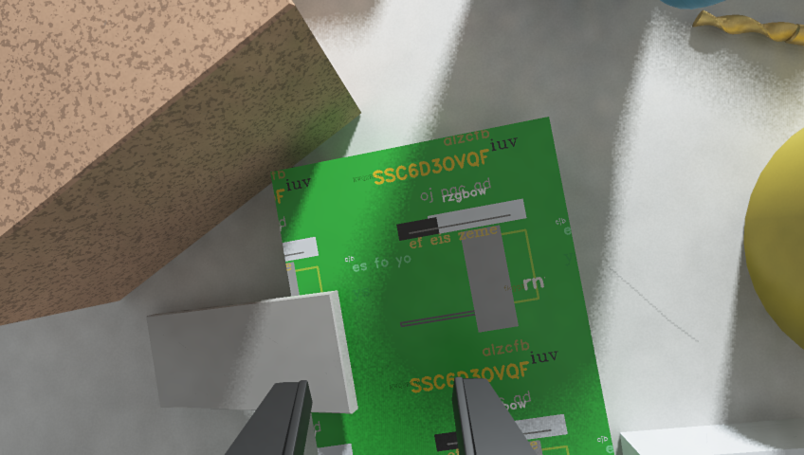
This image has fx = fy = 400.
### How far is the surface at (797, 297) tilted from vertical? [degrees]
0°

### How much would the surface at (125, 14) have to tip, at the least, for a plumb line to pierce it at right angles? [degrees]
0°

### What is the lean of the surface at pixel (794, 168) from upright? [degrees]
0°

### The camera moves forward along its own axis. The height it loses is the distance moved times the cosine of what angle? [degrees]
5°

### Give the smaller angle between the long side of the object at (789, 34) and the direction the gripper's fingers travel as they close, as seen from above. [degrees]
13°

